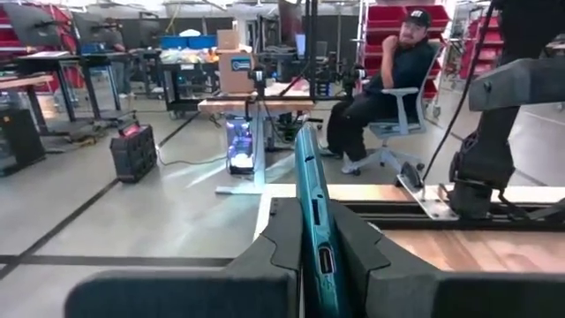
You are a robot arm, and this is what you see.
Estimate the distance from the camera to the teal slab at (x=311, y=208). No need to be exact. Tell me briefly.
That's 0.1 metres.
Distance of point (x=46, y=134) from the lens? No need to be exact. Tell me briefly.
Roughly 3.3 metres.
From the camera's viewpoint, is point (x=252, y=204) closer in than point (x=347, y=154)?
yes
Does point (x=300, y=106) appear closer to the camera than point (x=333, y=228) in this picture?
no
Estimate depth: point (x=392, y=127). No need to be exact. Tell me briefly.
2.3 metres or so.
Tell me the distance from the camera to point (x=397, y=20). No need to be exact. Tell me briefly.
Approximately 3.6 metres.
Compute the norm of the vector from the teal slab at (x=311, y=208) to point (x=347, y=154). No need to be exact. Tell me briefly.
Roughly 2.5 metres.
